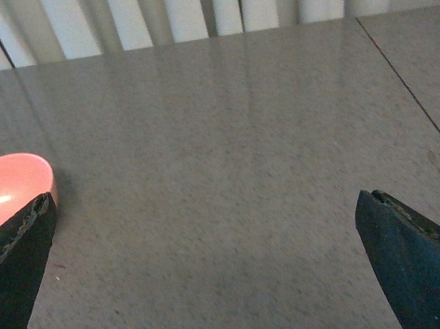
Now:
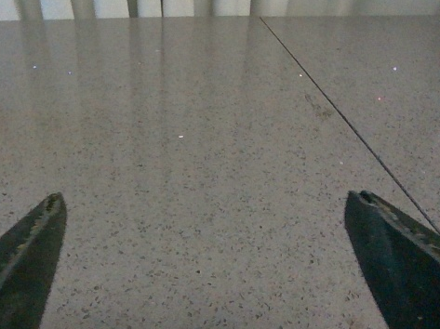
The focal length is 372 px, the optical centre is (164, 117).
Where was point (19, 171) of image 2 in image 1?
[126, 279]
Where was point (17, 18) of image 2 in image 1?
[99, 52]
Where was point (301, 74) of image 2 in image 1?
[419, 115]
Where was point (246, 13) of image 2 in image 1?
[340, 15]
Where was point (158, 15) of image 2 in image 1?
[239, 31]
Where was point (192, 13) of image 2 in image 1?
[276, 24]
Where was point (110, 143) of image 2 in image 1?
[209, 239]
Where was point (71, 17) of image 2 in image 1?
[149, 44]
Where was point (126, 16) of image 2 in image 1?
[205, 36]
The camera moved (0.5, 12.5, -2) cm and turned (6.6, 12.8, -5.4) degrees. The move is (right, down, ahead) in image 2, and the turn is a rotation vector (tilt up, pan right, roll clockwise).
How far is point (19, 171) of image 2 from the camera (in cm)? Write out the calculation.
Same point in image 1: (126, 279)
Lens distortion: small
With the camera's turn undone = (126, 279) rotated by (-6.6, -12.8, 5.4) degrees = (14, 335)
Disparity in y = 335 - 171 = 164 px
Pixels from centre = 335 - 117 = 218 px
Depth = (focal length * move down - pixels from centre * move ahead) / disparity = (372 * 12.5 - 218 * (-2)) / 164 = (4650 - (-436)) / 164 = 5086 / 164 = 31.0 cm
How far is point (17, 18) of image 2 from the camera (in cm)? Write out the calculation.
Same point in image 1: (99, 52)
Lens distortion: small
With the camera's turn undone = (99, 52) rotated by (-6.6, -12.8, 5.4) degrees = (15, 83)
Disparity in y = 83 - 18 = 65 px
Pixels from centre = 83 - 117 = -34 px
Depth = (focal length * move down - pixels from centre * move ahead) / disparity = (372 * 12.5 - (-34) * (-2)) / 65 = (4650 - 68) / 65 = 4582 / 65 = 70.5 cm
